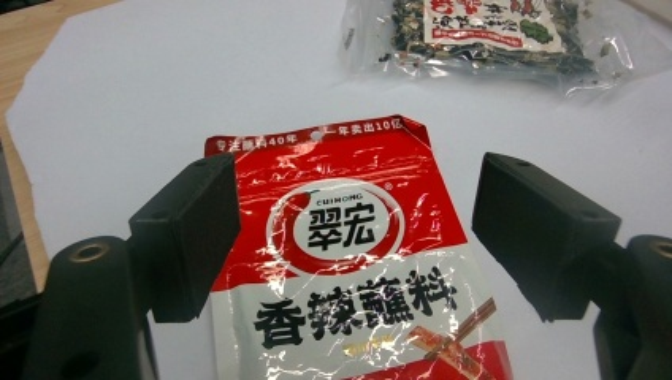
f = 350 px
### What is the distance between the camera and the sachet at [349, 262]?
approximately 20.3 centimetres

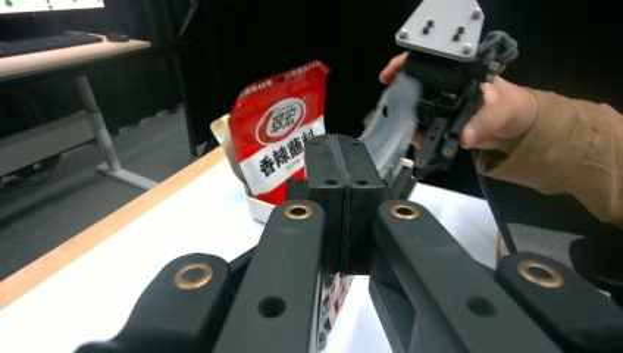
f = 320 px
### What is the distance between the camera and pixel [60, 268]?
approximately 42.3 centimetres

